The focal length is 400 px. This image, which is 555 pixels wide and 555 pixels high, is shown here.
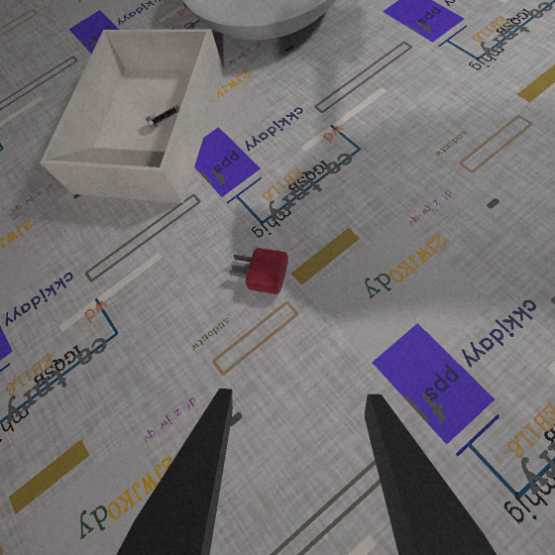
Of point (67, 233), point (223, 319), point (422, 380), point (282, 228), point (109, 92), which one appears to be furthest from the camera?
point (109, 92)

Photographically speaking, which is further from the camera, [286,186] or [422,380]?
[286,186]

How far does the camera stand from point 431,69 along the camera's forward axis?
1.144 feet

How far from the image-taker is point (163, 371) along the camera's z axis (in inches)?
10.98

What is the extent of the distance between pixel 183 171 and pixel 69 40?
251mm

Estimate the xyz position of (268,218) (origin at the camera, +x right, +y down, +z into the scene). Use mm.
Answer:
(-7, -46, 314)

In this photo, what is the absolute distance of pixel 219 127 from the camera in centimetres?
35.7

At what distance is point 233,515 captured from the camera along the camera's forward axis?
0.239m

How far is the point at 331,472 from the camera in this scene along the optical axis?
24.1 cm

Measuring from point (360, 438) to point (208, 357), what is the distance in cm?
11.2

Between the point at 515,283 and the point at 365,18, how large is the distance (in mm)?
287

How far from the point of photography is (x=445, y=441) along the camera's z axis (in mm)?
239

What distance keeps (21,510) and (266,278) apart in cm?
21.5

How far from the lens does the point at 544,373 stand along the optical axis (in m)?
0.245

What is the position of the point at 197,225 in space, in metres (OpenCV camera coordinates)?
(-0.064, -0.041, 0.321)

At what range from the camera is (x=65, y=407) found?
279 millimetres
